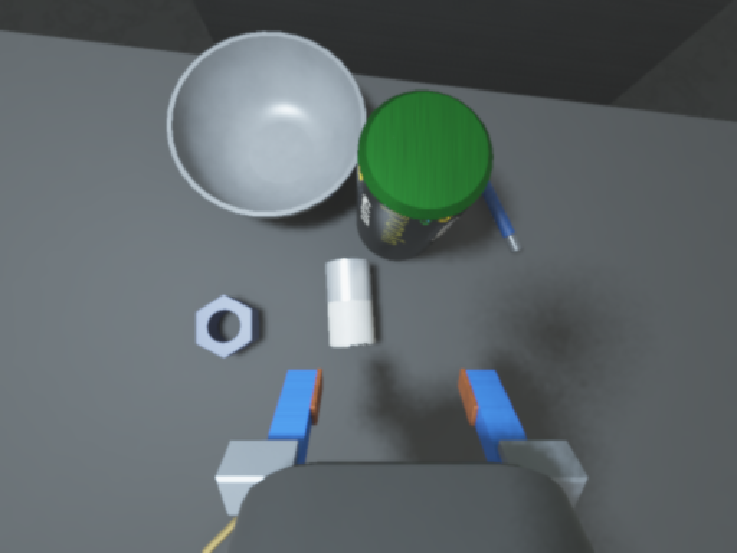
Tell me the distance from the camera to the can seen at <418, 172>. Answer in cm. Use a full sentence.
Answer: The can seen at <418, 172> lies at roughly 15.9 centimeters from the camera.
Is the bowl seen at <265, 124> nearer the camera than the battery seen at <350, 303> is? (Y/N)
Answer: N
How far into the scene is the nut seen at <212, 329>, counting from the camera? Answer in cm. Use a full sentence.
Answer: The nut seen at <212, 329> appears at a camera distance of 25.5 centimeters.
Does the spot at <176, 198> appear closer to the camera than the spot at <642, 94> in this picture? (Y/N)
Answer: Y
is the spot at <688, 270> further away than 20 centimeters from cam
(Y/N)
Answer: Y
